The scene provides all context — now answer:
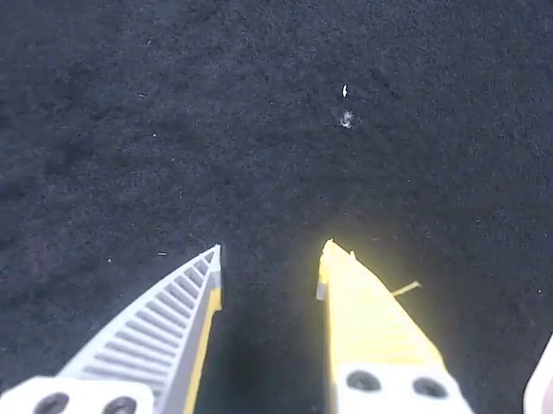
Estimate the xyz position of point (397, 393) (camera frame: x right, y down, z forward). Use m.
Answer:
(0.025, 0.036, 0.074)

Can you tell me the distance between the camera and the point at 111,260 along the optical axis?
15.2cm

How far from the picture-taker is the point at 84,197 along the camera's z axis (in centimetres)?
15.4

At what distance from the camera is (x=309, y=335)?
0.561ft

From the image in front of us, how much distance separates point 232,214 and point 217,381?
6.8 cm

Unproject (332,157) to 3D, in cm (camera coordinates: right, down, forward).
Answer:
(3.3, -2.2, 19.7)

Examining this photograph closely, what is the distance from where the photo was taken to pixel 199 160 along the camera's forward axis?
6.81 inches

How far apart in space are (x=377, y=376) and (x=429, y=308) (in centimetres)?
13.1

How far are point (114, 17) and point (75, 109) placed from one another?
0.155 feet

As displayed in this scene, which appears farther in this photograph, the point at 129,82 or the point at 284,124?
the point at 284,124

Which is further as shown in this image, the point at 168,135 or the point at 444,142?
the point at 444,142

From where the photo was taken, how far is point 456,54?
24.7 centimetres

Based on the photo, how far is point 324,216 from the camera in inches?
7.39

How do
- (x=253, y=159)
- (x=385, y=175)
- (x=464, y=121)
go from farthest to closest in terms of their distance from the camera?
(x=464, y=121), (x=385, y=175), (x=253, y=159)

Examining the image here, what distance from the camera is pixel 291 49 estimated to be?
0.203 meters

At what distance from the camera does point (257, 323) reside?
6.50 inches

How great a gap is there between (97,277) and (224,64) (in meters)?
0.111

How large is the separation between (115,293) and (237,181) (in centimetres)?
6.8

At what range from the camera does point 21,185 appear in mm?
146

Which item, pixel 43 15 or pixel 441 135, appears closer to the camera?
pixel 43 15

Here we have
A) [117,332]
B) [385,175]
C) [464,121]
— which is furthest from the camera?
[464,121]

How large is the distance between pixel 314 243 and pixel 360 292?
71 mm

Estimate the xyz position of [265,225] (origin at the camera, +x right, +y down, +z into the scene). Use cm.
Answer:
(0.0, 1.1, 17.7)
